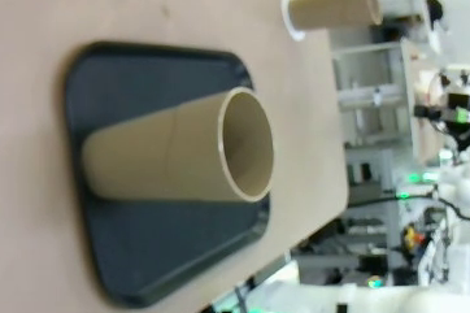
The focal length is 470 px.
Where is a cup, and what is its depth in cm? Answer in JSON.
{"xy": [201, 150], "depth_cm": 32.4}
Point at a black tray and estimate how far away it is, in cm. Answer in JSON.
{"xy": [152, 247], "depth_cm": 48.6}
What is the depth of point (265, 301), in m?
0.977
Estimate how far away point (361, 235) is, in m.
2.772
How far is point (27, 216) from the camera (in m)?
0.354
